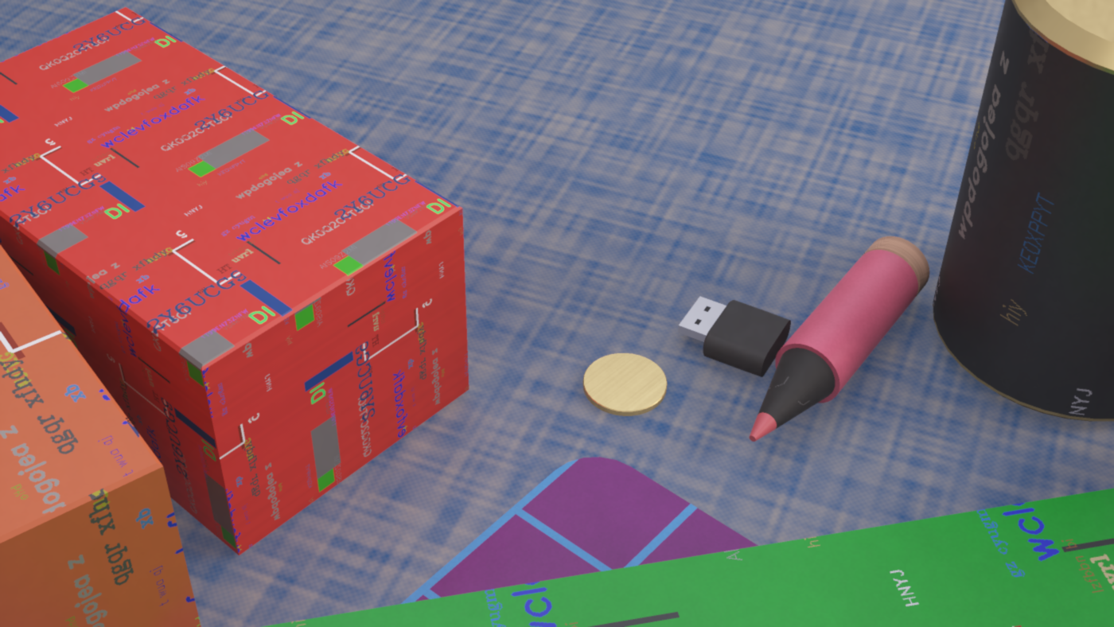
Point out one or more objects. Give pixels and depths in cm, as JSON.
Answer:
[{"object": "coin", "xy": [625, 384], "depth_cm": 40.0}, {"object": "marker", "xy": [843, 331], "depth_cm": 39.3}]

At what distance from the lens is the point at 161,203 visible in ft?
1.173

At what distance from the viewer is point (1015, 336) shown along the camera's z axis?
1.255ft

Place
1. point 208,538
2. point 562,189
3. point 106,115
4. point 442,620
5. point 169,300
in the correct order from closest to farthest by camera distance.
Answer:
1. point 442,620
2. point 169,300
3. point 208,538
4. point 106,115
5. point 562,189

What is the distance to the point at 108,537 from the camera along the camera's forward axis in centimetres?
28.4

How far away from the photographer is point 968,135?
49.3 cm

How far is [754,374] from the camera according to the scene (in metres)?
0.404

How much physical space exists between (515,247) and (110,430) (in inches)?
7.07

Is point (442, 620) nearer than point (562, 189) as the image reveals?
Yes

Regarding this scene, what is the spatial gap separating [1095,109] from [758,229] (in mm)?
135

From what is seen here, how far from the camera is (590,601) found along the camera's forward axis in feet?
1.034

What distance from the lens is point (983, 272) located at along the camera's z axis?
1.256 ft

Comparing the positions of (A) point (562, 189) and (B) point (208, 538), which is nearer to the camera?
(B) point (208, 538)

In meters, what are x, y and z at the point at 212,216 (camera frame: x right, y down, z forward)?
(-0.082, -0.023, 0.354)

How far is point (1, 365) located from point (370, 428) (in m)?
0.099

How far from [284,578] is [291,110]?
4.73 inches

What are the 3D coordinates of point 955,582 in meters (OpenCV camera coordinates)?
(0.085, 0.058, 0.321)

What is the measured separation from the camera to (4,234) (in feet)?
1.177
